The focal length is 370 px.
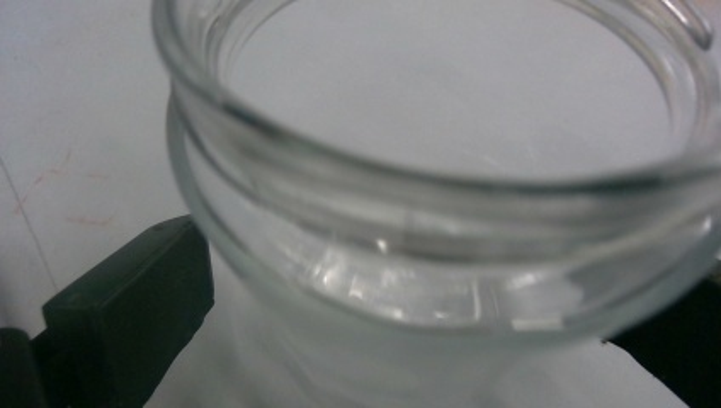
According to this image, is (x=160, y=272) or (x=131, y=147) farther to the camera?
(x=131, y=147)

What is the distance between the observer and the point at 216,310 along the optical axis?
0.128 m

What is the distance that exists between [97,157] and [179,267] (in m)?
0.133

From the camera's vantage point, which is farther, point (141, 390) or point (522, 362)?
point (522, 362)

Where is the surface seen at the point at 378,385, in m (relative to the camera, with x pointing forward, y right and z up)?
(0.098, 0.005, -0.048)

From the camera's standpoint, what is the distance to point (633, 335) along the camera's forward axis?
75mm

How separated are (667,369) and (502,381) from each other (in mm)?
38

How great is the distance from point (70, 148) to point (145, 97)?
0.043m

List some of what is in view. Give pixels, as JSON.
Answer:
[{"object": "clear glass jar", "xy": [442, 204]}]

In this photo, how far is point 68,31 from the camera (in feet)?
0.733

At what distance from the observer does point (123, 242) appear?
143mm

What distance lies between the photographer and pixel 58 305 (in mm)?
53

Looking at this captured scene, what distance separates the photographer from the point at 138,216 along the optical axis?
0.491 ft

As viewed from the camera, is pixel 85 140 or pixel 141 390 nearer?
pixel 141 390

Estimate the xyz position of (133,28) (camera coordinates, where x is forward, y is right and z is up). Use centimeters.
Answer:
(22.6, -13.9, 10.8)

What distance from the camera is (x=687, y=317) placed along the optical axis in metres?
0.065

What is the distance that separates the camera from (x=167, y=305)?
0.068 meters

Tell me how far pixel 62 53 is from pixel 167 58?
0.182ft
